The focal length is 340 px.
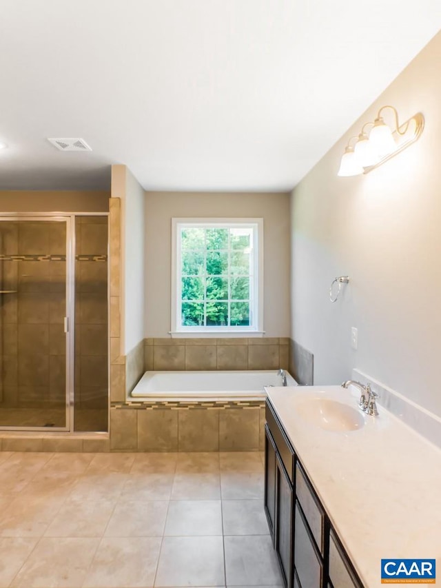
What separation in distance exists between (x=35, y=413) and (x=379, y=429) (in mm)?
3088

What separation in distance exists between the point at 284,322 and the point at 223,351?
2.48 ft

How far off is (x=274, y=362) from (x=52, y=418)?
2274 mm

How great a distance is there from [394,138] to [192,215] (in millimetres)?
2384

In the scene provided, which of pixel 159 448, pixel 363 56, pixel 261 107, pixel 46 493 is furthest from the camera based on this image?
pixel 159 448

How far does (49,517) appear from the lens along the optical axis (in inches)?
81.7

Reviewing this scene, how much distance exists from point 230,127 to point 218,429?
2.35 m

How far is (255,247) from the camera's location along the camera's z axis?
3.81m

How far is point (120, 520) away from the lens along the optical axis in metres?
2.05

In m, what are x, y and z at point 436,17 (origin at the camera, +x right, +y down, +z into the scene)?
(0.82, -1.05, 1.29)

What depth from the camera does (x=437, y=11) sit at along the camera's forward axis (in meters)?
1.26

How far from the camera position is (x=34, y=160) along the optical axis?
2818 millimetres

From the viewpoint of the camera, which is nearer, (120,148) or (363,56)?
(363,56)

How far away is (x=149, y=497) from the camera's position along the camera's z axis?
7.52 feet

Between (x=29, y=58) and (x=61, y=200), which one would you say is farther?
(x=61, y=200)

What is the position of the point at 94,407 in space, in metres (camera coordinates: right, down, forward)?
(-1.15, 1.03, 3.07)

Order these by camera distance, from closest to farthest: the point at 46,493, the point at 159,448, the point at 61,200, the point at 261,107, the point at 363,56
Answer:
the point at 363,56, the point at 261,107, the point at 46,493, the point at 159,448, the point at 61,200

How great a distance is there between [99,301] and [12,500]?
1.57 meters

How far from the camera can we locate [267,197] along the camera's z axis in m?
3.75

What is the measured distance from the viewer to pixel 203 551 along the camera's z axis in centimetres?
181

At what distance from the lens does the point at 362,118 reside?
201 cm

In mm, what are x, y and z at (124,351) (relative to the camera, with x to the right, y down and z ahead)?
(-832, 495, 2936)

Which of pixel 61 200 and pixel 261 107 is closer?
pixel 261 107
